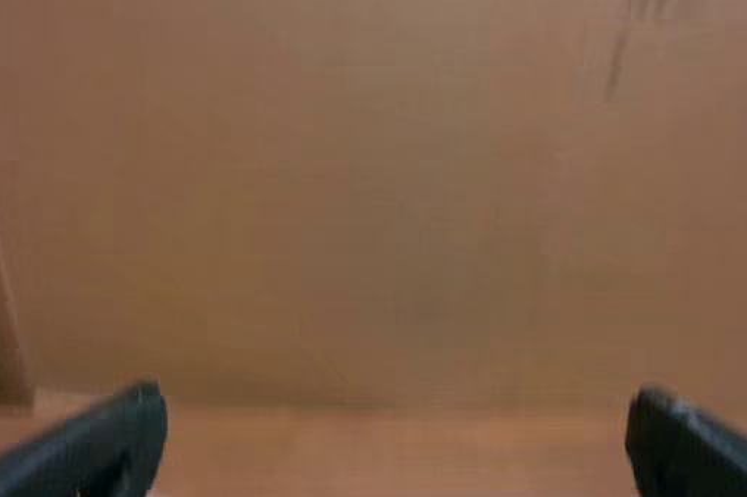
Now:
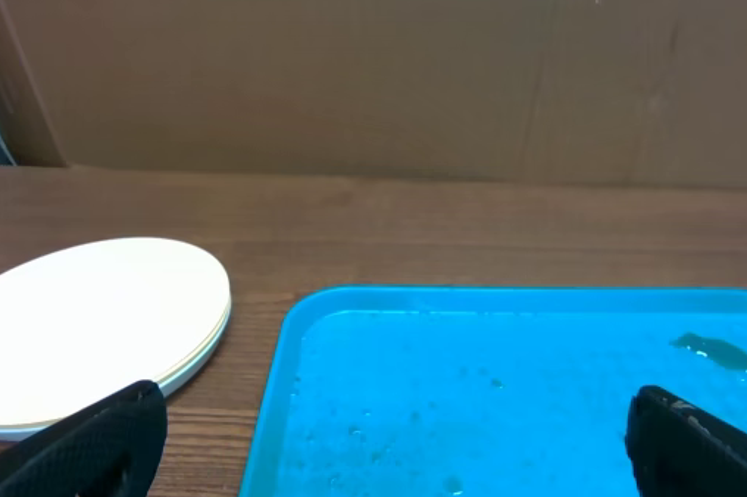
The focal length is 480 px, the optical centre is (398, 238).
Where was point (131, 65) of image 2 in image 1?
[108, 322]
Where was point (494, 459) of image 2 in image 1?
out of view
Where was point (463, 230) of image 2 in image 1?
[377, 470]
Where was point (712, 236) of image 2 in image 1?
[569, 462]
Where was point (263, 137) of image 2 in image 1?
[216, 377]
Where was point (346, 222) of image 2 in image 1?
[283, 467]
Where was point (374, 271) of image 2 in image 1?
out of view
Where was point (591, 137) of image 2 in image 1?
[479, 374]
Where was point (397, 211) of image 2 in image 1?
[325, 450]
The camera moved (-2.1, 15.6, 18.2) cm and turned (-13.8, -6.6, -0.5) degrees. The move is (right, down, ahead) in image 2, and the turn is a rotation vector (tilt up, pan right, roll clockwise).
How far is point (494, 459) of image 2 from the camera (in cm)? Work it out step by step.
Same point in image 1: out of view, so can't triangulate
Estimated depth: about 26.7 cm
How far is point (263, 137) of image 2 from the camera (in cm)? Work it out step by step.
Same point in image 1: (216, 377)
Lens distortion: small
With the camera's turn undone = (216, 377) rotated by (13.8, 6.6, 0.5) degrees = (282, 254)
Disparity in y = 254 - 137 = 117 px
Pixels from centre = 254 - 238 = 16 px
Depth = (focal length * move down - pixels from centre * move ahead) / disparity = (480 * 15.6 - 16 * 18.2) / 117 = (7488 - 291.2) / 117 = 7196.8 / 117 = 61.5 cm
